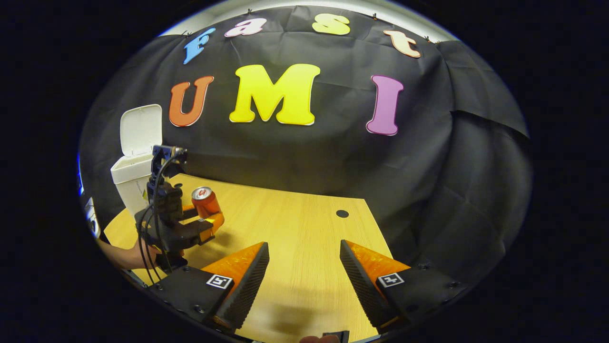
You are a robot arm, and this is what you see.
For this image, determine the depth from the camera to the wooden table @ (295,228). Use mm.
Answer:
514 millimeters
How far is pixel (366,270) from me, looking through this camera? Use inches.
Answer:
3.4 inches
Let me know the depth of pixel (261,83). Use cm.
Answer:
49.3 centimeters
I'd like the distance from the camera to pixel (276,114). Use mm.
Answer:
545 millimeters
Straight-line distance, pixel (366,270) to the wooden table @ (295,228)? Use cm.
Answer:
45.7 centimeters
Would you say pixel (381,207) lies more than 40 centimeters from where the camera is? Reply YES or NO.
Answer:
YES
